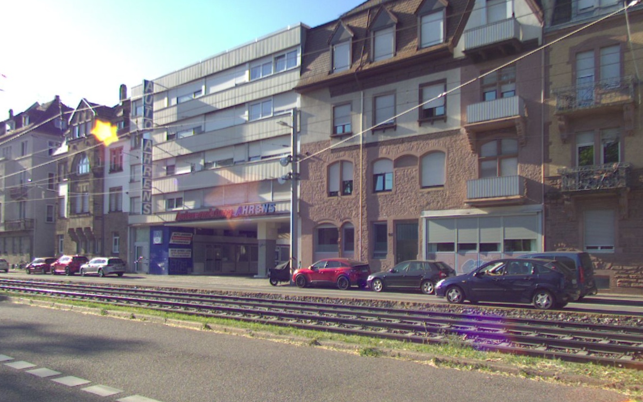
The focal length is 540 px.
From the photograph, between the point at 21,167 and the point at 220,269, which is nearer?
the point at 220,269

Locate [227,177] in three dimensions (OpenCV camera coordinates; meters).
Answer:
(-6.75, -1.65, 38.31)

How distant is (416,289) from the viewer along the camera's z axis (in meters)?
23.3

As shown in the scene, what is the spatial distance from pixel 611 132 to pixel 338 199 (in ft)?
47.0

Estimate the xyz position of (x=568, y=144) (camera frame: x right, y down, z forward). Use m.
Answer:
(10.79, -2.38, 24.49)

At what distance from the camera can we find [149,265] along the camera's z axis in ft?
144

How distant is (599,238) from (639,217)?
5.54ft

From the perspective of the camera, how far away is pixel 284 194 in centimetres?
3508

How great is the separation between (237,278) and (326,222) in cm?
999

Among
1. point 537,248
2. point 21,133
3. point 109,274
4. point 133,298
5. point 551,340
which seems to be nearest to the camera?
point 551,340

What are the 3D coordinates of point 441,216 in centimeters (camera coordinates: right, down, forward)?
(608, 83, 2790)

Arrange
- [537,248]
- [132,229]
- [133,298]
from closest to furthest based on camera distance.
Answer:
1. [133,298]
2. [537,248]
3. [132,229]

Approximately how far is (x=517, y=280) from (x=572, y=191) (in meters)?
9.51

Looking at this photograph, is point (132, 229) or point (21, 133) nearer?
point (132, 229)

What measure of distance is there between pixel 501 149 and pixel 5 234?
5744 cm

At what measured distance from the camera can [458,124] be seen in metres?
27.9

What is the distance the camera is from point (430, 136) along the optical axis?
94.6ft

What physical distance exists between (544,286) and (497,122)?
12188 millimetres

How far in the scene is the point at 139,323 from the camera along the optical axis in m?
10.4

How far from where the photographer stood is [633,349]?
880cm

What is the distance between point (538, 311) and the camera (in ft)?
44.8

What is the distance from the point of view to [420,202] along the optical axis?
94.6ft

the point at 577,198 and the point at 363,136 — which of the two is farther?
the point at 363,136
